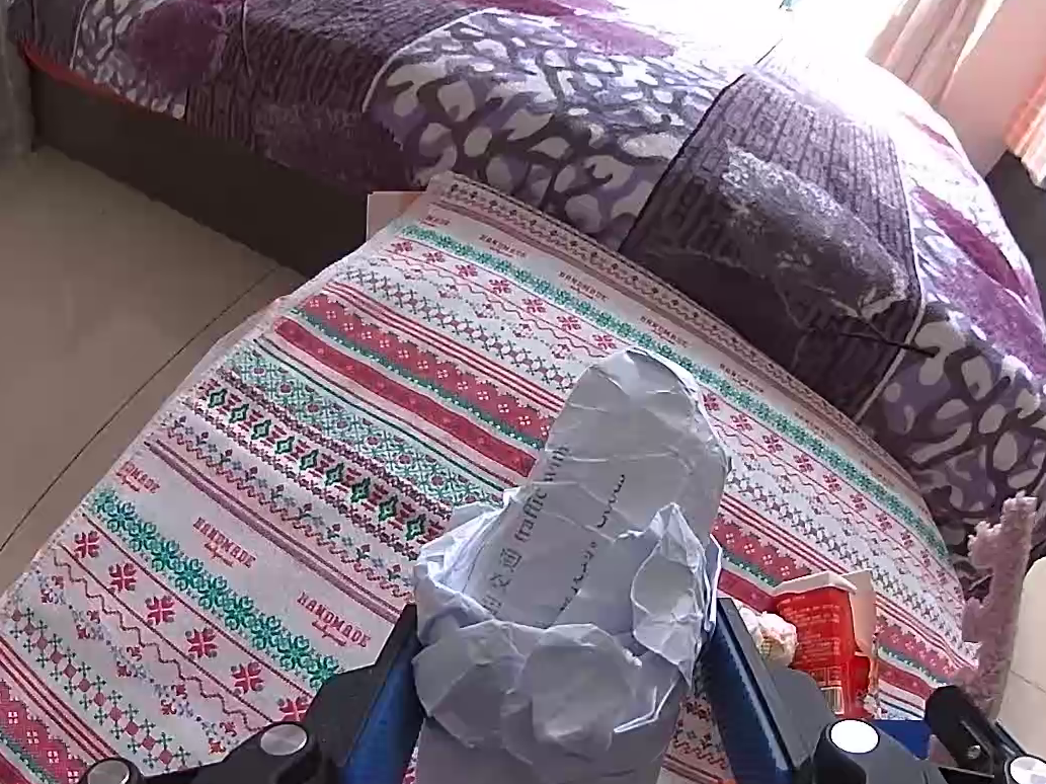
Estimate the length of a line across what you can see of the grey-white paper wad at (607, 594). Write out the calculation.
Real size ≈ 5.0 cm
Edges: (415, 580), (714, 602)
Apparent size = √((714 - 415)² + (602 - 580)²) = 300 px
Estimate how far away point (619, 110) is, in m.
0.499
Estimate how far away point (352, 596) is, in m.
0.289
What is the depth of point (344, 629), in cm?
28.0
